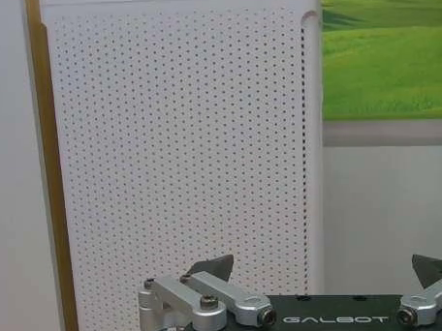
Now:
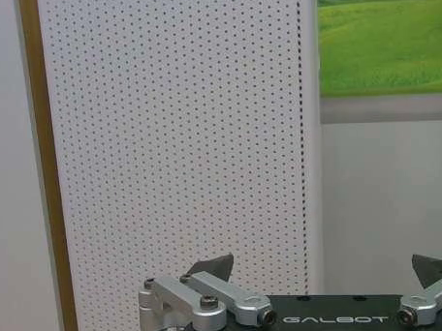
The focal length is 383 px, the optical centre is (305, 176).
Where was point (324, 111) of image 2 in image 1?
[326, 135]
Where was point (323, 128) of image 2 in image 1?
[325, 150]
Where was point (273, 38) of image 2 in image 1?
[277, 76]
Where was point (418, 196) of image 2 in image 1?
[418, 220]
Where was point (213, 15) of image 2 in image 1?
[219, 55]
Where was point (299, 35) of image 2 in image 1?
[303, 74]
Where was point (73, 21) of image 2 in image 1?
[81, 58]
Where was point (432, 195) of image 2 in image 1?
[432, 219]
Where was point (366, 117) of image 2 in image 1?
[368, 141]
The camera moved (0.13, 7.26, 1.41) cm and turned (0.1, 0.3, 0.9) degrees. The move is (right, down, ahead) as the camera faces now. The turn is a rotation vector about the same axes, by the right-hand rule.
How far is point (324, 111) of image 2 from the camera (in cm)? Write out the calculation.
In image 1: (326, 135)
Lens distortion: small
With the camera's turn undone = (326, 135) rotated by (-0.1, -0.3, -0.9) degrees = (323, 135)
Shift in y = 135 - 111 = 24 px
Pixels from centre = 135 - 176 = -41 px
Depth = (focal length · move down - pixels from centre · move ahead) / shift = (383 · 7.26 - (-41) · 1.41) / 24 = (2780.58 - (-57.81)) / 24 = 2838.39 / 24 = 118.3 cm
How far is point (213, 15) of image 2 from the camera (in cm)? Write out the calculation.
In image 1: (219, 55)
Lens distortion: small
With the camera's turn undone = (219, 55) rotated by (-0.1, -0.3, -0.9) degrees = (215, 57)
Shift in y = 57 - 15 = 42 px
Pixels from centre = 57 - 176 = -119 px
Depth = (focal length · move down - pixels from centre · move ahead) / shift = (383 · 7.26 - (-119) · 1.41) / 42 = (2780.58 - (-167.79)) / 42 = 2948.37 / 42 = 70.2 cm
